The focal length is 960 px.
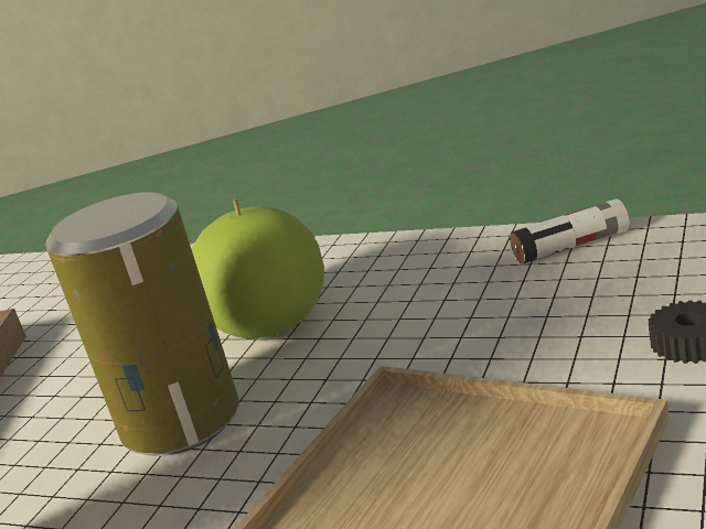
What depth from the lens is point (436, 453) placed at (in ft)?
1.426

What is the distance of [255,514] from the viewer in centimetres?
41.0

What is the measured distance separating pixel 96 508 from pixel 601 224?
335mm

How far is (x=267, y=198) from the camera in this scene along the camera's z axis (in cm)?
269.0

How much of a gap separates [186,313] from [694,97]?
2463 mm

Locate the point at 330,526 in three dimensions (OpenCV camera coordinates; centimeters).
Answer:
(-1.0, 11.0, 40.5)

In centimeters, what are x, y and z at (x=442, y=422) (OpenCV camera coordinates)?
(4.2, 7.5, 45.5)

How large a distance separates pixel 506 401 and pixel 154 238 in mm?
183

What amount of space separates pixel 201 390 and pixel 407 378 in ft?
0.341

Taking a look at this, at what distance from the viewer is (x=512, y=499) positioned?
0.396 m

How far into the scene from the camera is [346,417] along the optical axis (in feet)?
1.535

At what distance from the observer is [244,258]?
0.537 metres

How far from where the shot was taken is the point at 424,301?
578mm

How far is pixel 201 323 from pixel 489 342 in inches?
6.12

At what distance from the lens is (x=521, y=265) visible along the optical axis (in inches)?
23.36

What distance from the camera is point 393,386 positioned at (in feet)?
1.620

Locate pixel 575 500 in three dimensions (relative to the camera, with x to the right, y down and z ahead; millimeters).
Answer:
(89, 95, 387)
